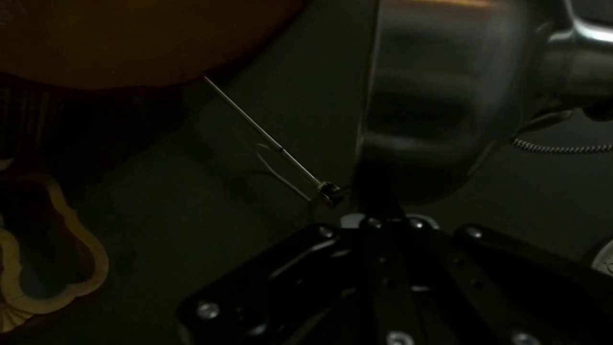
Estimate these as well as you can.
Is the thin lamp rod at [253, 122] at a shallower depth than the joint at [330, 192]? No
